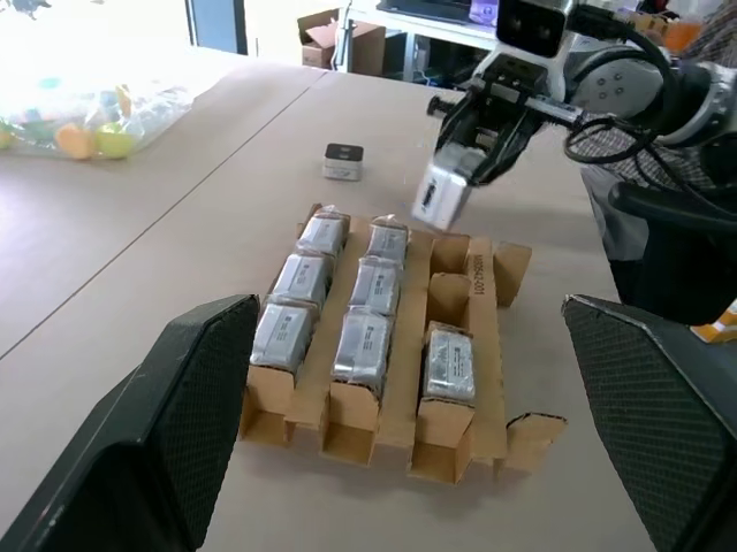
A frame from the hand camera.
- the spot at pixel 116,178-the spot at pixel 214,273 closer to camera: spot at pixel 214,273
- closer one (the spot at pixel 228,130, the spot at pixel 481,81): spot at pixel 481,81
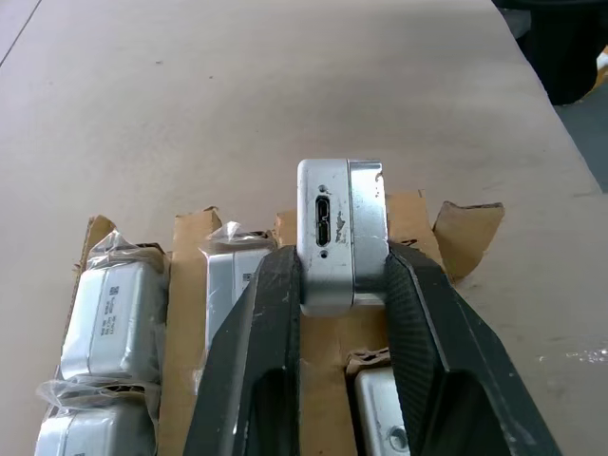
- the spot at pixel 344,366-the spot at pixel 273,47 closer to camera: spot at pixel 344,366
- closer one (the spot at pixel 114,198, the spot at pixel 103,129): spot at pixel 114,198
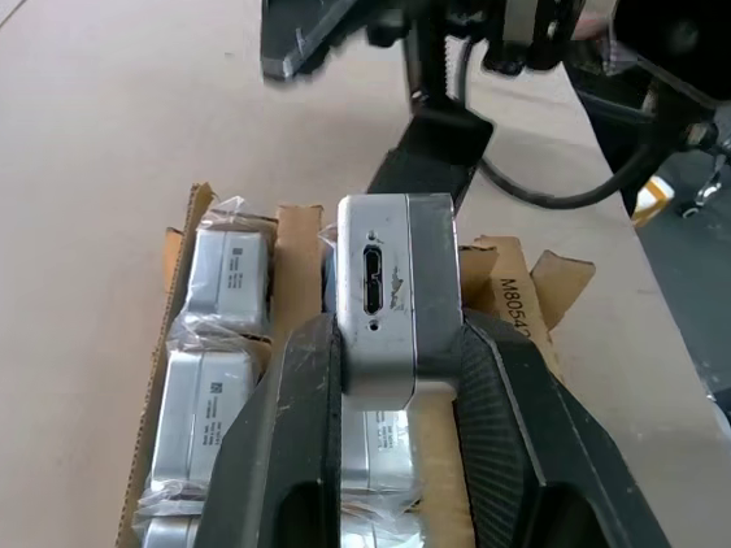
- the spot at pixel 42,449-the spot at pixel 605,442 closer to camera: spot at pixel 605,442
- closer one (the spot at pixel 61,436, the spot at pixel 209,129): spot at pixel 61,436
